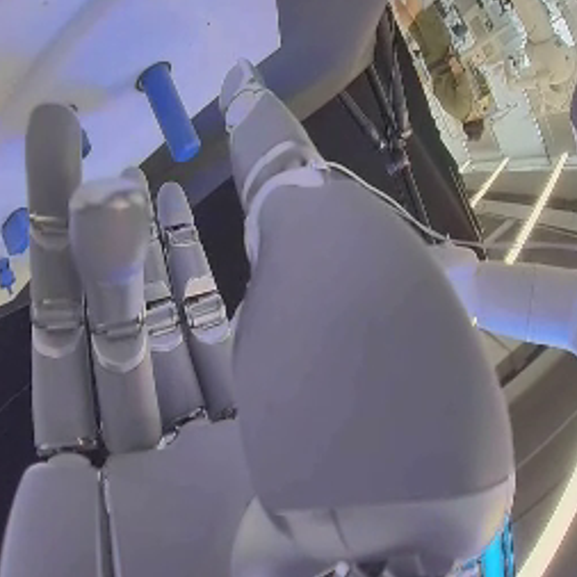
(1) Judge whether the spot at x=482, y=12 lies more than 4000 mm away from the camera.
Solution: No
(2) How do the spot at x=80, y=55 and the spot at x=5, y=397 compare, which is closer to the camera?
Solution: The spot at x=80, y=55
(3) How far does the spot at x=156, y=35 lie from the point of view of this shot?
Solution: 114 mm
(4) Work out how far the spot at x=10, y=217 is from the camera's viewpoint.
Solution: 141 mm
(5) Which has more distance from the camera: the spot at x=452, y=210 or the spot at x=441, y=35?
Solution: The spot at x=441, y=35
